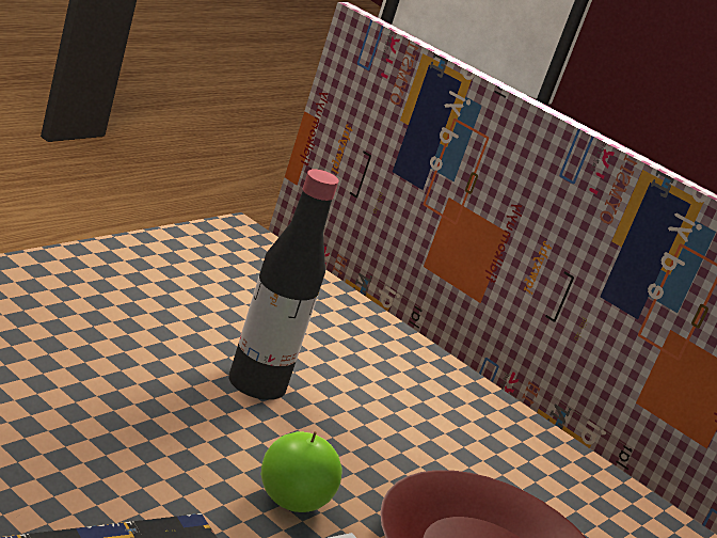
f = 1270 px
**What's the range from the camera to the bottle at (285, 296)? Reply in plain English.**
The camera sees the bottle at (285, 296) at a depth of 1.20 m.

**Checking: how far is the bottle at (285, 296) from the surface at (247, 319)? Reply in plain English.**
The distance from the bottle at (285, 296) to the surface at (247, 319) is 0.06 m.

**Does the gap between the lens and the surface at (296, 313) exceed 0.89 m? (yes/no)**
yes

